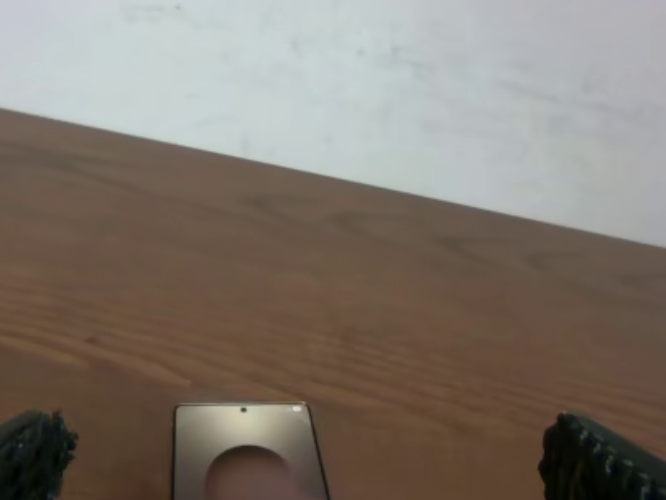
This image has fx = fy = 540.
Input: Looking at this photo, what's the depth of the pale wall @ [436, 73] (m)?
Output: 0.567 m.
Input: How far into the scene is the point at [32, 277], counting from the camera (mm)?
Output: 359 mm.
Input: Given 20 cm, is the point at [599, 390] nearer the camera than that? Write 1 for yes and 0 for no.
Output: 0
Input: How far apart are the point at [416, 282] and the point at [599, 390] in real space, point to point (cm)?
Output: 16.0 cm.
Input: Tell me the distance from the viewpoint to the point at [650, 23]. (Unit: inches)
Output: 21.5 in.
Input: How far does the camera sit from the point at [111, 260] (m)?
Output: 0.396 m.
